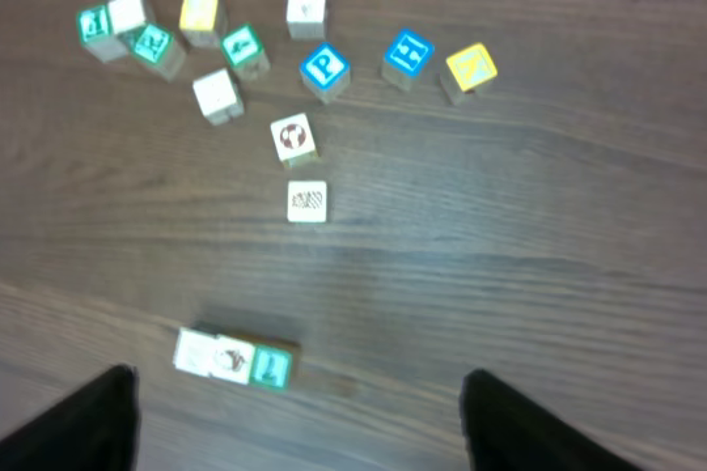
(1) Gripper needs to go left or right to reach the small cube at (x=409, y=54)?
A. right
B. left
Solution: A. right
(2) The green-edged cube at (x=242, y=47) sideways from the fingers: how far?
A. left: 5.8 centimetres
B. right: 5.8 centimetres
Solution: A. left: 5.8 centimetres
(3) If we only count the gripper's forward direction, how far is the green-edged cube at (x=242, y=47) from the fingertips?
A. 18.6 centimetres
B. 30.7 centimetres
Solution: B. 30.7 centimetres
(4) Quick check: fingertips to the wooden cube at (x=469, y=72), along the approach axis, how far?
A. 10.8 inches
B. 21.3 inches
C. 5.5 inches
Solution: A. 10.8 inches
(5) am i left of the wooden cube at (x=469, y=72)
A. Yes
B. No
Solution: A. Yes
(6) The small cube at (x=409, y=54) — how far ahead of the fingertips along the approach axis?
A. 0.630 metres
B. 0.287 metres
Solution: B. 0.287 metres
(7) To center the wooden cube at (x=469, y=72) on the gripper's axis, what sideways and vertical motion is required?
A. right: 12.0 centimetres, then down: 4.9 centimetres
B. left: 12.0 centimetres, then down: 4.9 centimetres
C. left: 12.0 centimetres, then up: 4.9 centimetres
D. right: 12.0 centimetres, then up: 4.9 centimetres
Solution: D. right: 12.0 centimetres, then up: 4.9 centimetres
